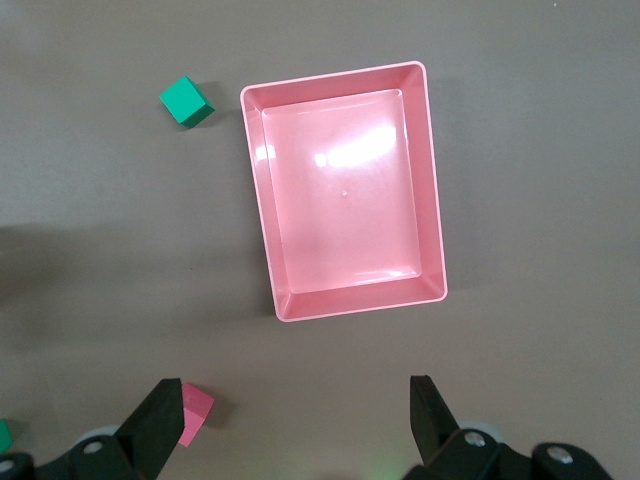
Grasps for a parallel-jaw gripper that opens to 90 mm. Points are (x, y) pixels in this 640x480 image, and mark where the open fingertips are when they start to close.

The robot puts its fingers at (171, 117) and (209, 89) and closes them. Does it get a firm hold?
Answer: Yes

